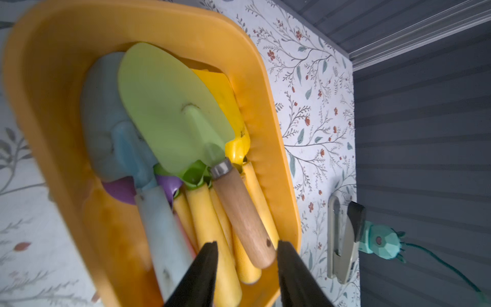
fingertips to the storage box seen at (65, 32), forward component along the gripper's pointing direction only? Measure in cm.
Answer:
4.8 centimetres.
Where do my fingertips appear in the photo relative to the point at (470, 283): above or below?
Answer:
Above.
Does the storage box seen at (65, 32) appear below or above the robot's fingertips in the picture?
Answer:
Above.
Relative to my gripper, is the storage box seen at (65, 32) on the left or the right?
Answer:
Left.
